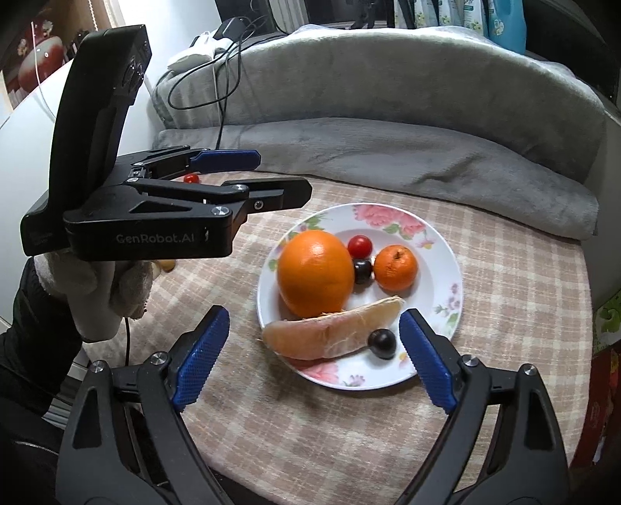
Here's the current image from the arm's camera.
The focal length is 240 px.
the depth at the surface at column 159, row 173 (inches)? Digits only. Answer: 5.4
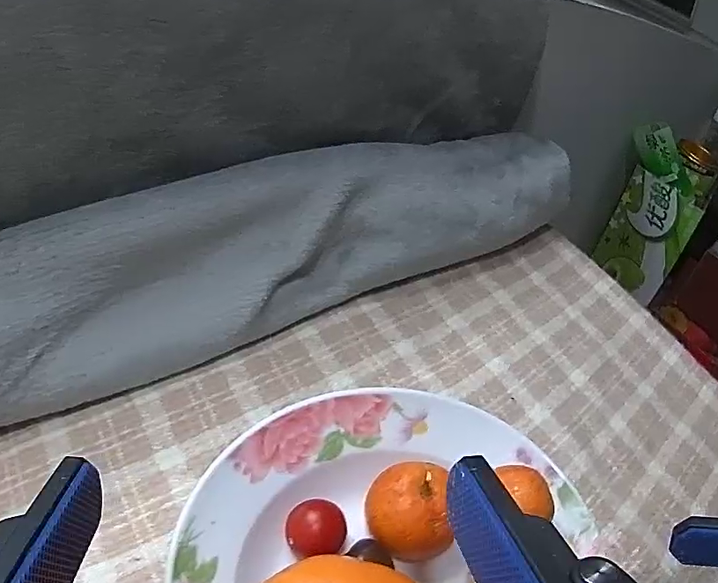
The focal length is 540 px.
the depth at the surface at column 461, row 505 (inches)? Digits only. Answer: 4.2
